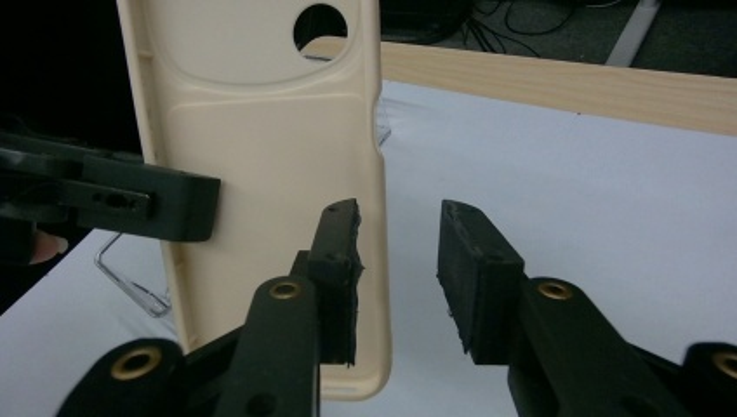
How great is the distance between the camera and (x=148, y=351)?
0.059m

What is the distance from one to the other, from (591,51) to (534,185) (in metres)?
1.254

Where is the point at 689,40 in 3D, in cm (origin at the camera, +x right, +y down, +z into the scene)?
(100.2, -52.4, 116.6)

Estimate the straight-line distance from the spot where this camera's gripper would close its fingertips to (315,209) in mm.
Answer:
35

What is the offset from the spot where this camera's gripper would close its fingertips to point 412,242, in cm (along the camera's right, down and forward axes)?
(2.7, 1.8, 18.4)

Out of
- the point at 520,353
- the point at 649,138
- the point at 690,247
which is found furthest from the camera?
the point at 649,138

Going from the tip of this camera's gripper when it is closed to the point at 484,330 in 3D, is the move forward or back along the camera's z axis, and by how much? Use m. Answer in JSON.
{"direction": "back", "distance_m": 0.035}

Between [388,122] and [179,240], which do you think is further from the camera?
[388,122]

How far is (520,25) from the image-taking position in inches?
56.63

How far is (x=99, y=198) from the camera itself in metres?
0.117

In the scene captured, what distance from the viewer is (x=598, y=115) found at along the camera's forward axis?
0.345m

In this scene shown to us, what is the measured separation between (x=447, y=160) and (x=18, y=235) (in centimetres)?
28.6

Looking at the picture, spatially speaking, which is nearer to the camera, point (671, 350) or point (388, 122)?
point (671, 350)

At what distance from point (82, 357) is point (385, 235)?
33.1cm

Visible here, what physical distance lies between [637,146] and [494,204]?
119mm

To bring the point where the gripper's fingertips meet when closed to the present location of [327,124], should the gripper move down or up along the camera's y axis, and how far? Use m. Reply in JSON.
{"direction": "up", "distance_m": 0.037}

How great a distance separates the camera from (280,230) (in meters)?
0.135

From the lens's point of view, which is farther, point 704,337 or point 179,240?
point 704,337

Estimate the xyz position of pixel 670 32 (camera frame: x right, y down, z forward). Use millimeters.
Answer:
(978, -572, 1209)

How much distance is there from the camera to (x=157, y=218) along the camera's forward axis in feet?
0.403

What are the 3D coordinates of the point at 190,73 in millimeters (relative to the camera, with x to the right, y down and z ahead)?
(-62, -48, 132)

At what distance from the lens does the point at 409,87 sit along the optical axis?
1.348ft

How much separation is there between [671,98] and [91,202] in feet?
1.412

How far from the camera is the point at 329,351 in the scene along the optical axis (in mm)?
76

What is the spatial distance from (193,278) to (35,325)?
32.9 centimetres

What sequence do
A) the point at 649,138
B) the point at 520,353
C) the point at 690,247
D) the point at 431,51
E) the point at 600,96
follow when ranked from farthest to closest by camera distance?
the point at 431,51
the point at 600,96
the point at 649,138
the point at 690,247
the point at 520,353

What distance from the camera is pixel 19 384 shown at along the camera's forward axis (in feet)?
1.032
